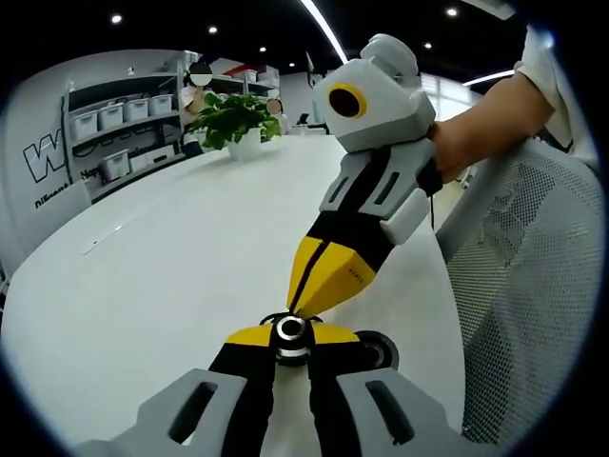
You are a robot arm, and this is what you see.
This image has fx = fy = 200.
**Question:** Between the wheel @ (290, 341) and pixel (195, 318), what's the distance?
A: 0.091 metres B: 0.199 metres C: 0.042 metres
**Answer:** A

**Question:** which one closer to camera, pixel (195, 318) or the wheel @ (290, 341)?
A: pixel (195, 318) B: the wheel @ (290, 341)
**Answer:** B

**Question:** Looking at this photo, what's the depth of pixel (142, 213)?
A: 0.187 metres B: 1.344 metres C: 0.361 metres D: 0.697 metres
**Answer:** C

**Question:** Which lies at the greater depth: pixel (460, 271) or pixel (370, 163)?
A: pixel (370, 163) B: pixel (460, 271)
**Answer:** B

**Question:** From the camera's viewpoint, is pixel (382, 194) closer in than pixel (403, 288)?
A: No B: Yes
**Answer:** B

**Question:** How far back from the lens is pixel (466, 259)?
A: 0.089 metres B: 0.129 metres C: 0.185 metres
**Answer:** C

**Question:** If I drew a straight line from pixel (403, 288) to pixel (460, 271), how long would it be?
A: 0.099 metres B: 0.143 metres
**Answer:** A

